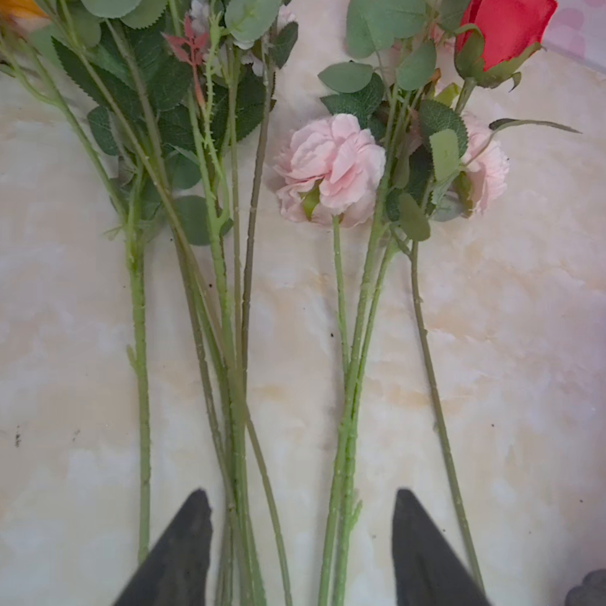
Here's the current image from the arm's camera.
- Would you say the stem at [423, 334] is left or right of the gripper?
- Right
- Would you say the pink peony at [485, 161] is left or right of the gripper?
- Right
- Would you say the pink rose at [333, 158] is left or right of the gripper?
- Right
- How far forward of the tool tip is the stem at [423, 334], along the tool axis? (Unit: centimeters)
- ~16.3 centimeters
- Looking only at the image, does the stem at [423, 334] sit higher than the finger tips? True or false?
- True
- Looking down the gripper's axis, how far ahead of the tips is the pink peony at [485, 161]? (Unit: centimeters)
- ~21.3 centimeters
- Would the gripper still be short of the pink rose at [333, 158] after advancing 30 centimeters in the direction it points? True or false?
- False
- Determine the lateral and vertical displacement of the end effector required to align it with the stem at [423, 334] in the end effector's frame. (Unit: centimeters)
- Right: 8.4 centimeters / down: 6.5 centimeters
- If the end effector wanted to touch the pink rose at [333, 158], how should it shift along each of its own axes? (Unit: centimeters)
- Right: 2.4 centimeters / up: 3.4 centimeters / forward: 19.1 centimeters
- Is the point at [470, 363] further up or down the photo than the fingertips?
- Up
